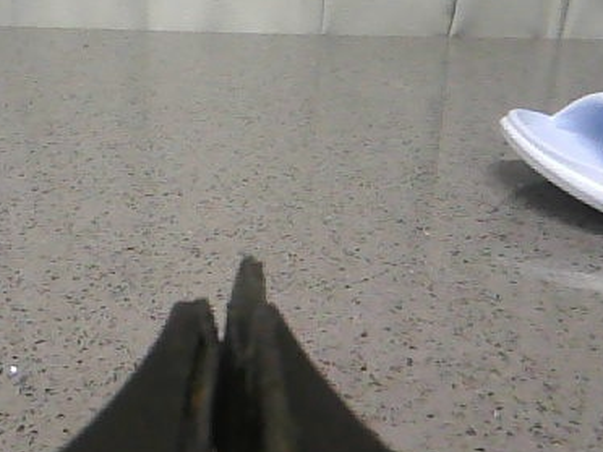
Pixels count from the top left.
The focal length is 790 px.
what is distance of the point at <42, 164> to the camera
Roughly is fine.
approximately 16 in

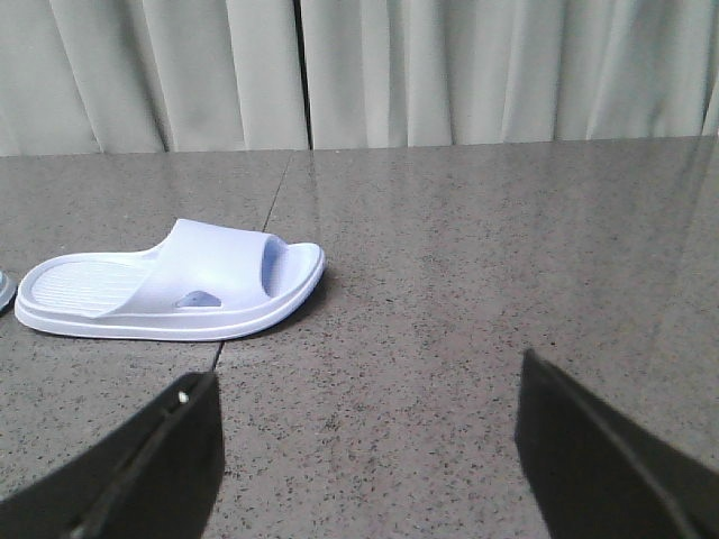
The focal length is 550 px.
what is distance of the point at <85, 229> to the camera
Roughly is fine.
approximately 23 in

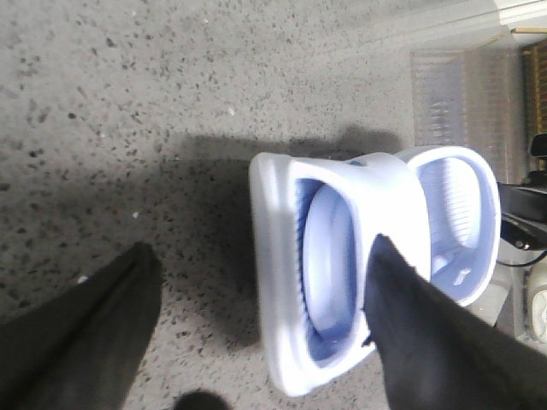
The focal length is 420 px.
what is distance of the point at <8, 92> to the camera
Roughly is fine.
approximately 5 in

